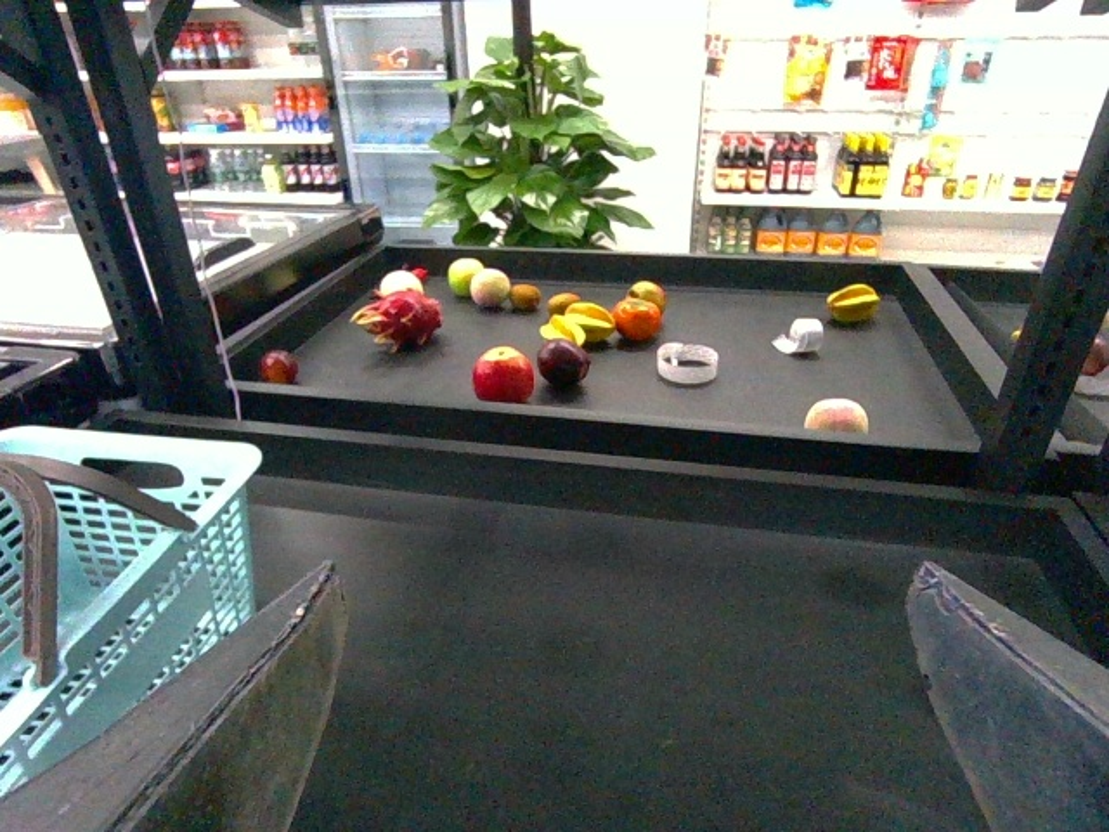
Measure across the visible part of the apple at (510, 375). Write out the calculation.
Actual span: about 9.5 cm
Endpoints: (473, 375), (534, 375)
Apparent span = 534 - 473 = 61 px
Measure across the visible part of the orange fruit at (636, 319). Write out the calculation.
Actual span: about 8.6 cm
Endpoints: (614, 319), (661, 319)
Apparent span = 661 - 614 = 47 px
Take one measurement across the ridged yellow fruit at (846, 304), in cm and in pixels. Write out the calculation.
Actual span: about 9.4 cm
Endpoints: (827, 304), (879, 304)
Apparent span = 879 - 827 = 52 px
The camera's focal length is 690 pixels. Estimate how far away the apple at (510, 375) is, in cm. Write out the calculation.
Distance from the camera = focal length * actual span / apparent span = 690 * 9.5 / 61 = 107.5 cm
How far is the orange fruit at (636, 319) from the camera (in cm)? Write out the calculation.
Distance from the camera = focal length * actual span / apparent span = 690 * 8.6 / 47 = 126.3 cm
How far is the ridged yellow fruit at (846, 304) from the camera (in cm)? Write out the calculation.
Distance from the camera = focal length * actual span / apparent span = 690 * 9.4 / 52 = 124.7 cm
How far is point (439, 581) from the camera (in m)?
0.736
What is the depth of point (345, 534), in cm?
80.5
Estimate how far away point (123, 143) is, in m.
0.790
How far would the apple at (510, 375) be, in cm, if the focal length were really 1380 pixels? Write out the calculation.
Distance from the camera = focal length * actual span / apparent span = 1380 * 9.5 / 61 = 214.9 cm
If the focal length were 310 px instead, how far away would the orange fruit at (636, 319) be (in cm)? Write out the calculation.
Distance from the camera = focal length * actual span / apparent span = 310 * 8.6 / 47 = 56.7 cm
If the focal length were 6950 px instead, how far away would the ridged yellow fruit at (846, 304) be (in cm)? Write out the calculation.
Distance from the camera = focal length * actual span / apparent span = 6950 * 9.4 / 52 = 1256.3 cm
